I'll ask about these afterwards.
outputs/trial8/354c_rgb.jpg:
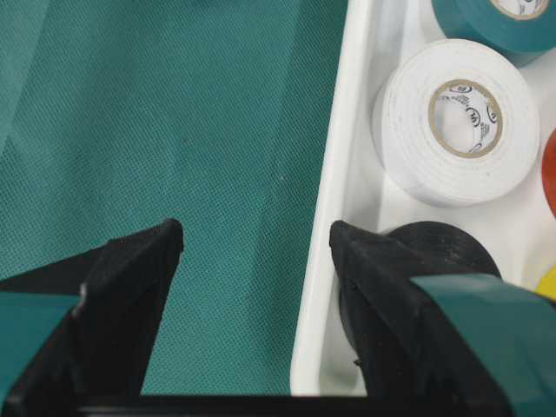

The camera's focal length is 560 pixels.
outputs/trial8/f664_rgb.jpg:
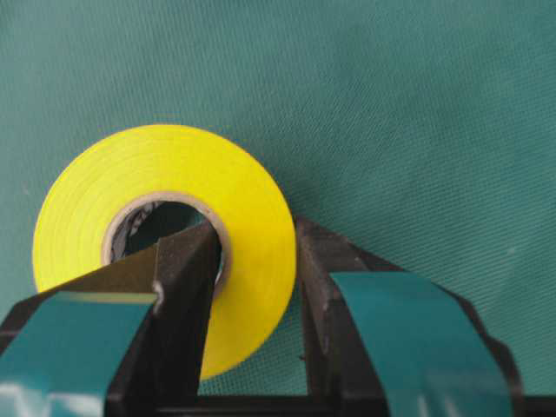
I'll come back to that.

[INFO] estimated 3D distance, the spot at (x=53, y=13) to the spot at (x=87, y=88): 2.6 centimetres.
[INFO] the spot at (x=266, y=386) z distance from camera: 18.4 centimetres.
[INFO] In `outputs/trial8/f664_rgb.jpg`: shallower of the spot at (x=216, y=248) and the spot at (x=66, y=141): The spot at (x=216, y=248).
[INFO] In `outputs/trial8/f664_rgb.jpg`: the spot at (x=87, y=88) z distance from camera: 18.0 centimetres.
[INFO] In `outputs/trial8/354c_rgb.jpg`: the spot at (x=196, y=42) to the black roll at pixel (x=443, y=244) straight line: 14.2 centimetres.
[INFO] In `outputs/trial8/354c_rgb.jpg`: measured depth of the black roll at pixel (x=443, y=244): 24.3 centimetres.
